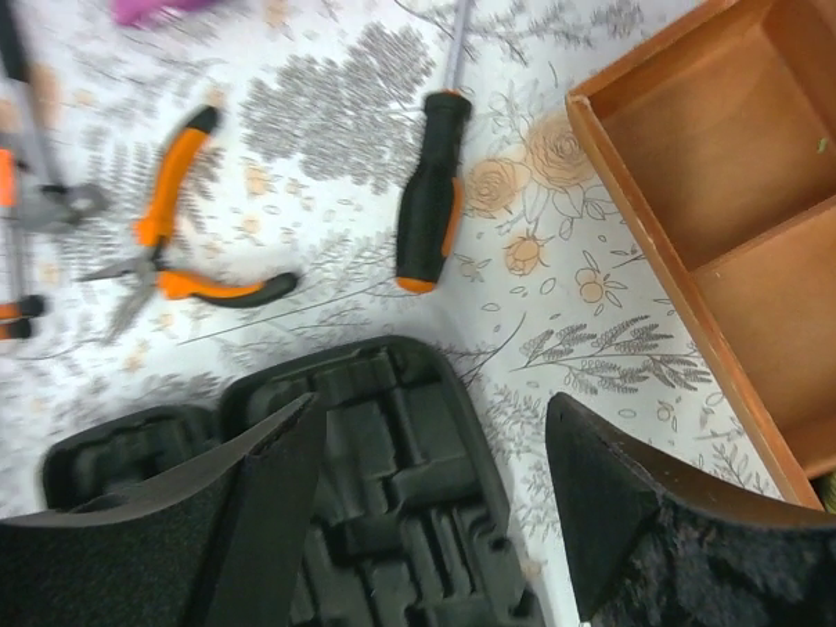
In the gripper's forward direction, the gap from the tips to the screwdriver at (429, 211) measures 13.0cm.
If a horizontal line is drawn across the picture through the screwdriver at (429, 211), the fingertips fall below it.
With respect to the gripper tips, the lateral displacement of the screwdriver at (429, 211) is 0.3cm to the left.
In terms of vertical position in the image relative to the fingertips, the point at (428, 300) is further up.
